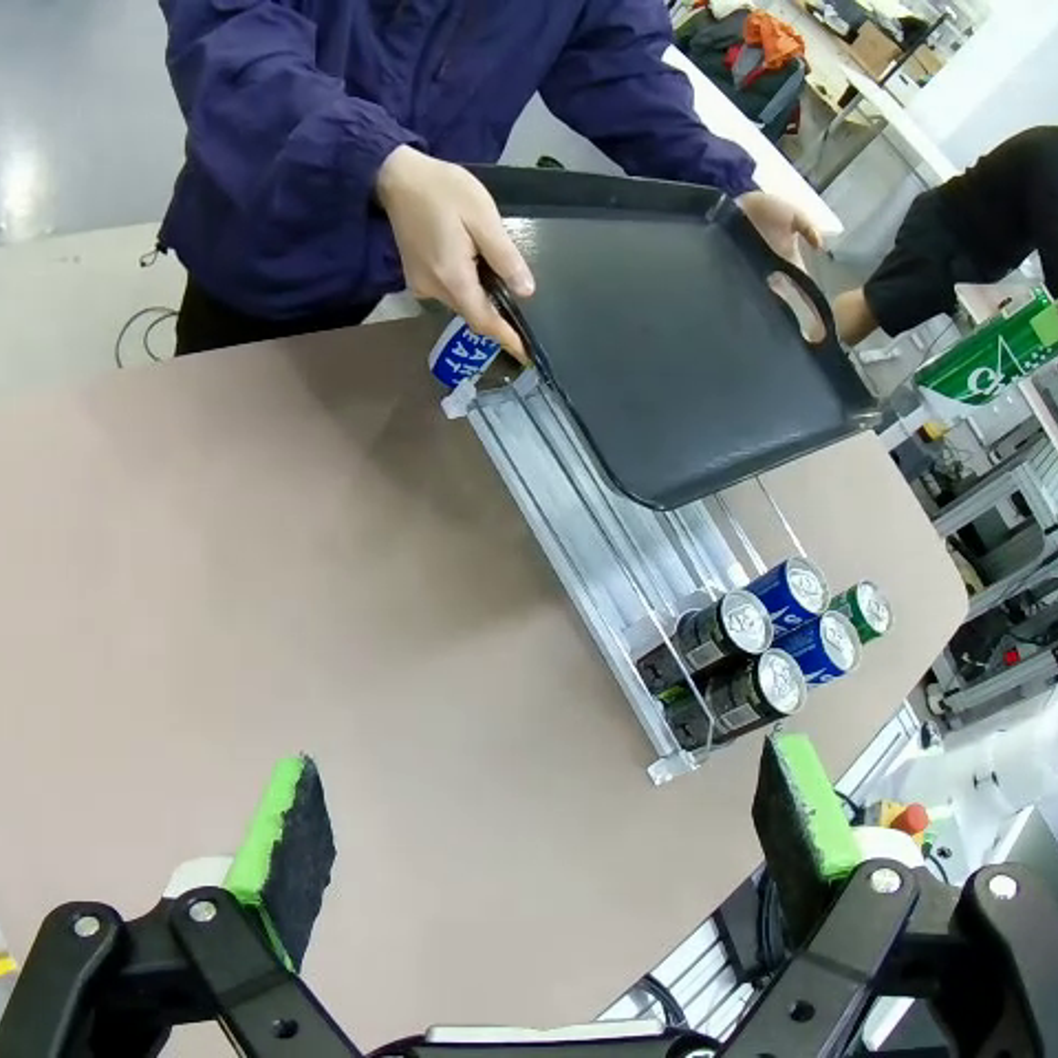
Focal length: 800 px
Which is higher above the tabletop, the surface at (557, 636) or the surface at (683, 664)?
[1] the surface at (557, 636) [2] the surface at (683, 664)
[2] the surface at (683, 664)

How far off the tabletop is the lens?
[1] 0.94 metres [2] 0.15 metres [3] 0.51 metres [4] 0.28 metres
[3] 0.51 metres

